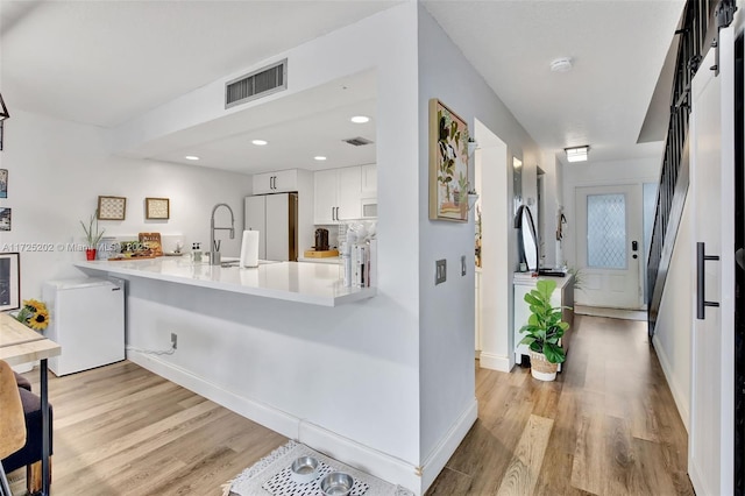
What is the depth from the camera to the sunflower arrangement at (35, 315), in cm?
276.0
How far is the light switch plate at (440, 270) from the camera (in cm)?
192.6
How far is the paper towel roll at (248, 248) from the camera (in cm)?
265.4
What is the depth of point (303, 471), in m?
1.841
